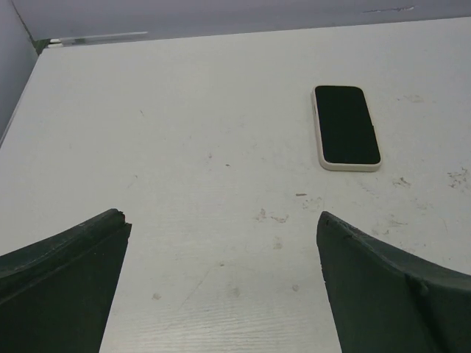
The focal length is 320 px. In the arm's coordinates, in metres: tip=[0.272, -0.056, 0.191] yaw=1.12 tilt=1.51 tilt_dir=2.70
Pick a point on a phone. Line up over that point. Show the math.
Phone: pixel (347, 143)
Spot straight below the gripper: (229, 314)
Offset right in the picture ≈ 0.146 m
Offset up in the picture ≈ 0.202 m
Picture right, in the arm's axes = (cos(yaw), sin(yaw)) = (cos(1.12), sin(1.12)) = (0.436, 0.900)
Picture up, in the arm's axes = (-sin(yaw), cos(yaw)) = (-0.900, 0.436)
Move = offset right · picture right + offset up · picture up = 0.146 · (0.436, 0.900) + 0.202 · (-0.900, 0.436) = (-0.118, 0.219) m
New position = tip + move = (0.272, -0.056) + (-0.118, 0.219) = (0.154, 0.163) m
Length of the move = √((-0.118)² + 0.219²) = 0.249 m
Already lined up (within 0.02 m)? 0.249 ≥ 0.02, so no
